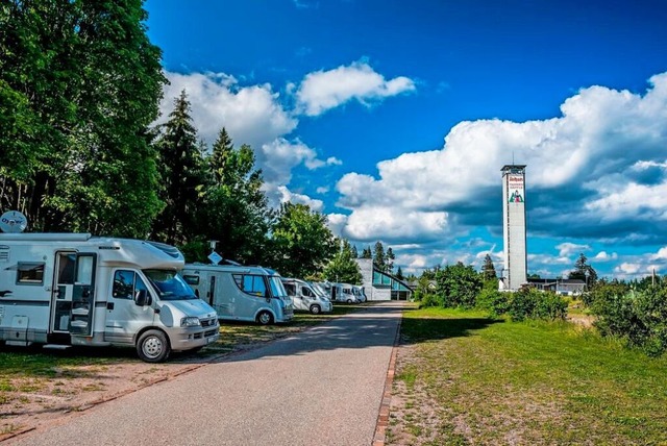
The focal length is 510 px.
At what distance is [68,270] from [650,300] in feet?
50.6

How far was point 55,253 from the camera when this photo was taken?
12305mm

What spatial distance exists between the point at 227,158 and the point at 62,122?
69.7ft

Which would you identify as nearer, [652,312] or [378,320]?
[652,312]

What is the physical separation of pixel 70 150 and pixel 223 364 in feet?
39.6

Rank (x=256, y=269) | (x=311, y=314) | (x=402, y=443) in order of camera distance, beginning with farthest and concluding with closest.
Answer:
(x=311, y=314) > (x=256, y=269) > (x=402, y=443)

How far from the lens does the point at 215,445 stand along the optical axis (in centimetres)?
551

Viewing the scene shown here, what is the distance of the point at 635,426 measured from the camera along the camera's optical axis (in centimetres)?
645

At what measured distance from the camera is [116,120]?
66.5ft

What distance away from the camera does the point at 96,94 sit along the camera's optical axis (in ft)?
62.6

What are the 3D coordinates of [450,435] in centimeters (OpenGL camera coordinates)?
(141, -256, -620)

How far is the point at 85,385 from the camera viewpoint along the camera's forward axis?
28.6 feet

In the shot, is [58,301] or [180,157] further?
[180,157]

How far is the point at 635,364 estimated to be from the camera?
12.4 metres

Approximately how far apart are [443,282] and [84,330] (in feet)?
123

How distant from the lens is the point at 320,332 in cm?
1953

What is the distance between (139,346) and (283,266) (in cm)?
2915

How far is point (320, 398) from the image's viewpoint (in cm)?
798

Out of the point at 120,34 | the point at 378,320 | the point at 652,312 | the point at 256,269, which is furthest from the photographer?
the point at 378,320

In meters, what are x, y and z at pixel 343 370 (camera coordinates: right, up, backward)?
(0.21, -3.10, -10.80)

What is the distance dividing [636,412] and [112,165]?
18549 mm

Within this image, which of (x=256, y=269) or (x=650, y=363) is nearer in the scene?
(x=650, y=363)

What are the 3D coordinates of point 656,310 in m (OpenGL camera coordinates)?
(8.94, -2.41, -14.25)
